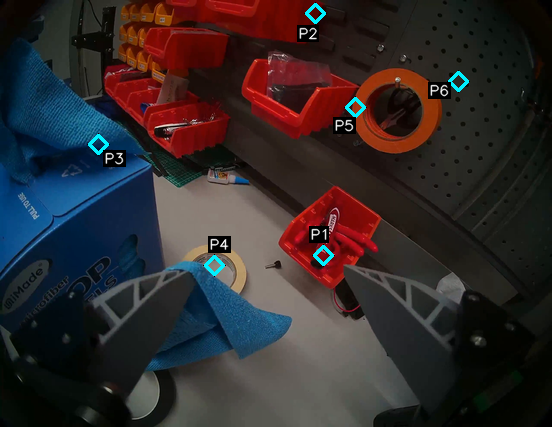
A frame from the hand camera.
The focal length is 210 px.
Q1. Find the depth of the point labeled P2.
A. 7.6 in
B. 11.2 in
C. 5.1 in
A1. B.

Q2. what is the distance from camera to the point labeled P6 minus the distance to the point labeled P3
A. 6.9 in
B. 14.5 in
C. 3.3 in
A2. C.

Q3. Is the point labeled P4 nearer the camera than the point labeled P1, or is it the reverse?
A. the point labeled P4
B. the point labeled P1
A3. B.

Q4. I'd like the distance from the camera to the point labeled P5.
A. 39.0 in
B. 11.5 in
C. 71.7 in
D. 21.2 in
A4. B.

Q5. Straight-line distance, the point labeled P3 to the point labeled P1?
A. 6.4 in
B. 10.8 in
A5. B.

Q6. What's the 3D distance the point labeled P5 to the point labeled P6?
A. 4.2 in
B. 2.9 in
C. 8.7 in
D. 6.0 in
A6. D.

